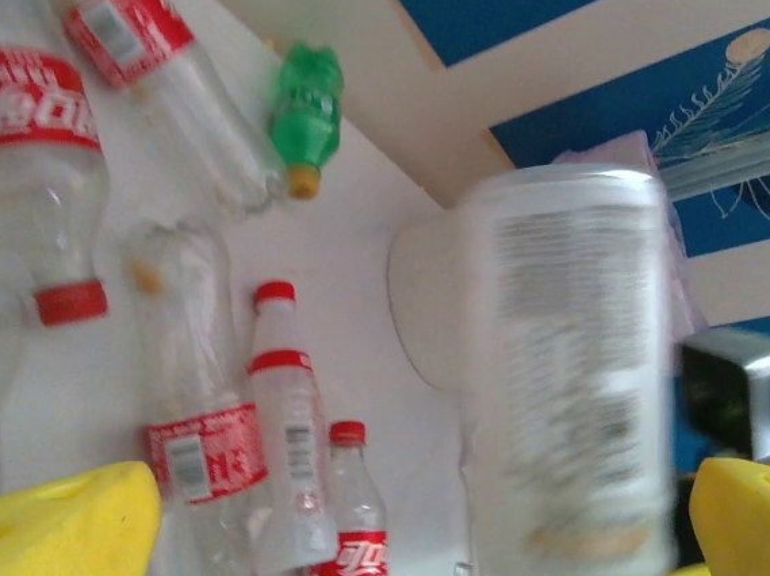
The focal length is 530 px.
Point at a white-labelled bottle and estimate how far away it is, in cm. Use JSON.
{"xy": [298, 537], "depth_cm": 32.6}
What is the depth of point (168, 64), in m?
0.329
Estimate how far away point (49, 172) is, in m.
0.245
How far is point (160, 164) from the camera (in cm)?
37.0
